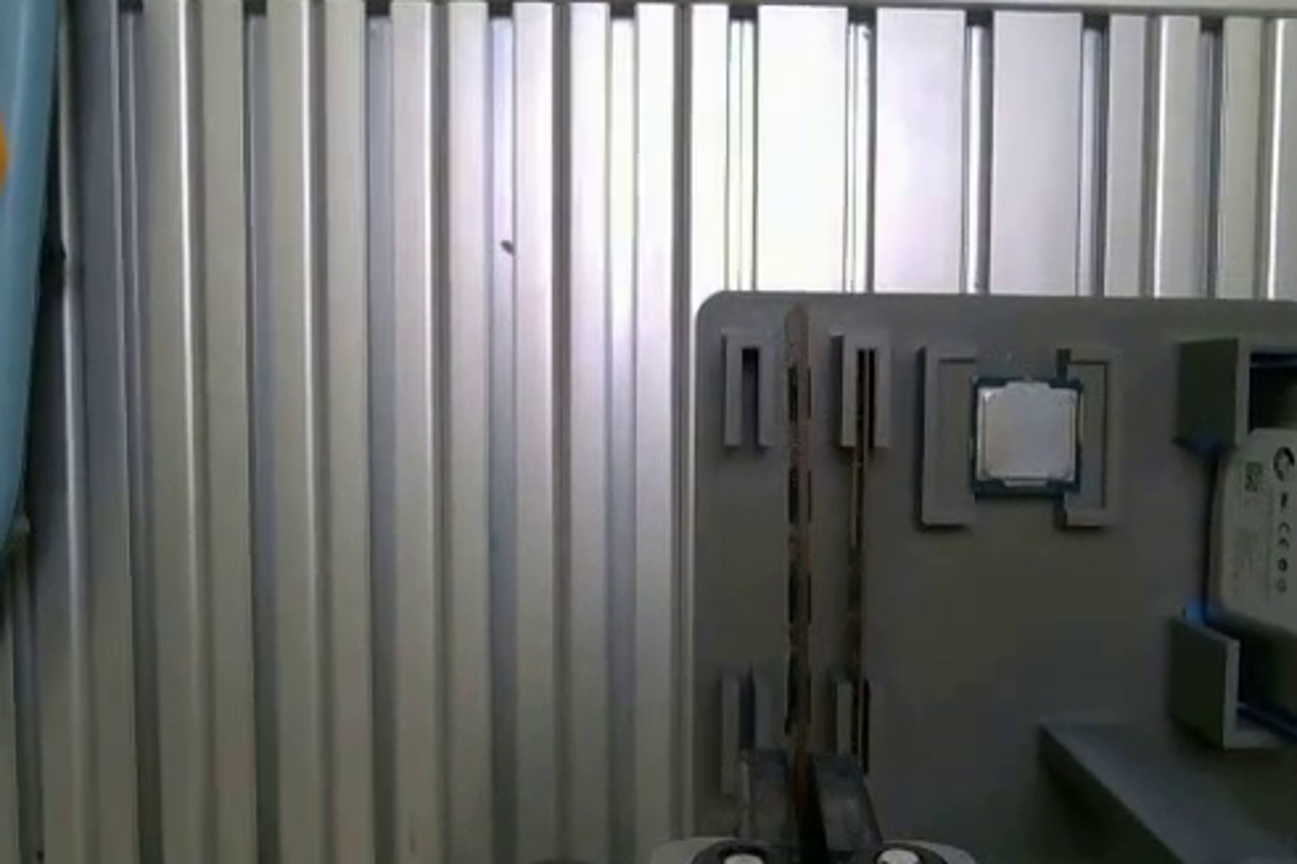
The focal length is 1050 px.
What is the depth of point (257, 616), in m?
0.346
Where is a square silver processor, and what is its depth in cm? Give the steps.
Position in the image: (1023, 416)
Opposite edges: (1027, 381), (1027, 490)
Size in the image = 490 − 381 = 109 px
Real size ≈ 3.5 cm
Depth = focal length × real size ÷ size in the image = 1050 × 3.5 ÷ 109 = 33.7 cm
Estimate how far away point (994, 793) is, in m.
0.352
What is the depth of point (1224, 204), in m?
0.349
